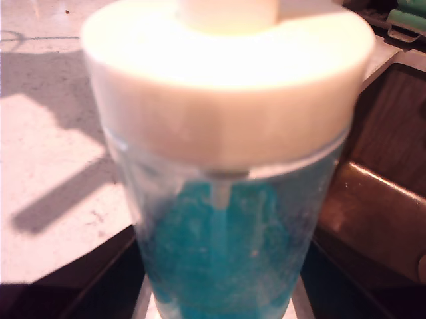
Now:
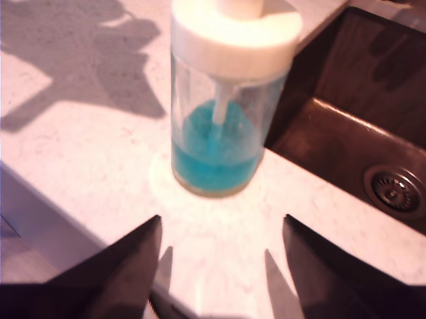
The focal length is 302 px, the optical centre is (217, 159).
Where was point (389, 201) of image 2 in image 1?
out of view
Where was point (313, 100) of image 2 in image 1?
[350, 164]
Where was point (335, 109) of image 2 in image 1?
[377, 177]
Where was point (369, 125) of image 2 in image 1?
[418, 198]
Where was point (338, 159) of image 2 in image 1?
[384, 240]
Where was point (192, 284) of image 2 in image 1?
out of view
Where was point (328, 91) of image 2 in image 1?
[368, 155]
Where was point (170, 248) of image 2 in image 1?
out of view
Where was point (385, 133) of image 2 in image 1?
out of view
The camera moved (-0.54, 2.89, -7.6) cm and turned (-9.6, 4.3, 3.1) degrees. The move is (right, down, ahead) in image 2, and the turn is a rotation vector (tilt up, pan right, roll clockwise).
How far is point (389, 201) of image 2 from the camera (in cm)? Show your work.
In image 1: out of view, so can't triangulate
Depth ≈ 48.9 cm
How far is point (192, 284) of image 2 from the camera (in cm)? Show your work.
In image 1: out of view, so can't triangulate
Depth ≈ 17.2 cm
